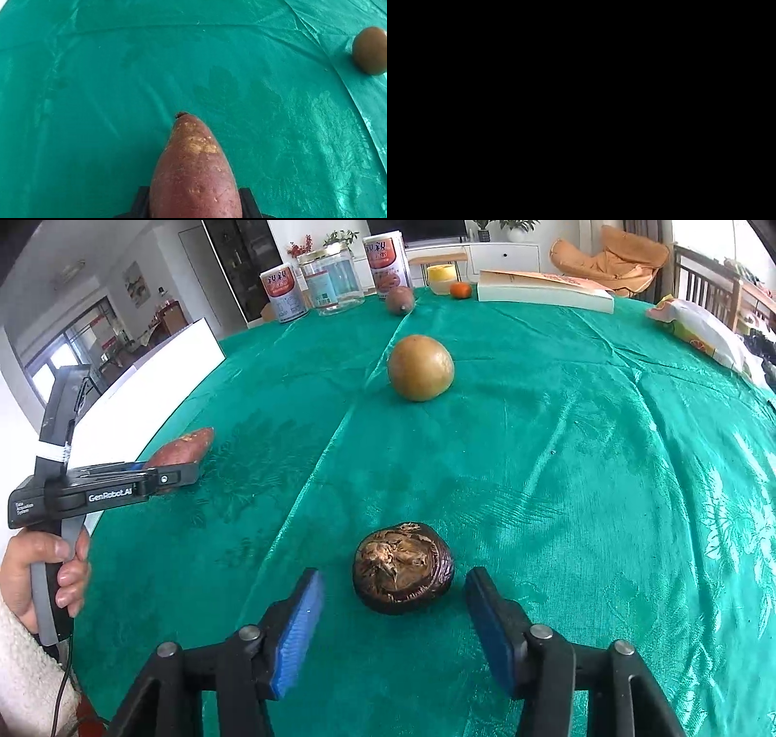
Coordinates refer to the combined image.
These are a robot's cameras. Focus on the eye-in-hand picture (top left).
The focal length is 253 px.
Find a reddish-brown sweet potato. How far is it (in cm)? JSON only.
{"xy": [195, 210], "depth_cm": 8.8}
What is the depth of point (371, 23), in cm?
27.3
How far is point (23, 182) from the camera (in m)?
0.126
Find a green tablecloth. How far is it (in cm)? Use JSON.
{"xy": [115, 71], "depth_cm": 17.7}
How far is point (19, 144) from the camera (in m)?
0.139
